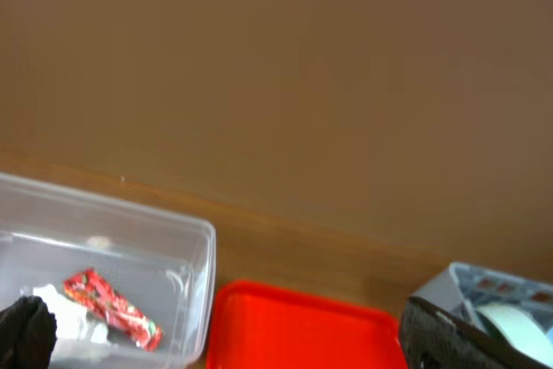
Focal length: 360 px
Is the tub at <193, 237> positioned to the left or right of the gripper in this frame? left
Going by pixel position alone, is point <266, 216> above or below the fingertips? above
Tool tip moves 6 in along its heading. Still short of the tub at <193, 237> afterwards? yes
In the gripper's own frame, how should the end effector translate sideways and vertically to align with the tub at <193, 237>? left by 1.8 in, down by 7.9 in
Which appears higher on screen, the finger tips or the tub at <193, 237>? the tub at <193, 237>
